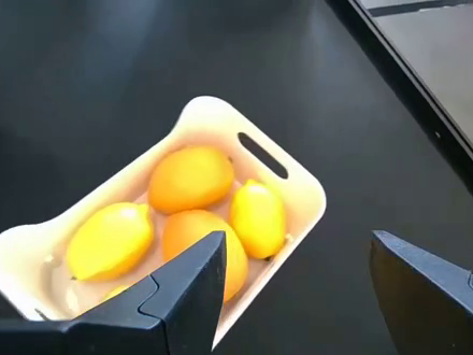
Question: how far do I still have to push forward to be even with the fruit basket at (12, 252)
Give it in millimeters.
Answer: 89 mm

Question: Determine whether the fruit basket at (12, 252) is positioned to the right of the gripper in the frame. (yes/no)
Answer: no

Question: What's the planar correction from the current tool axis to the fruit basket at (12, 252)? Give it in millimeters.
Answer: left 172 mm / down 52 mm

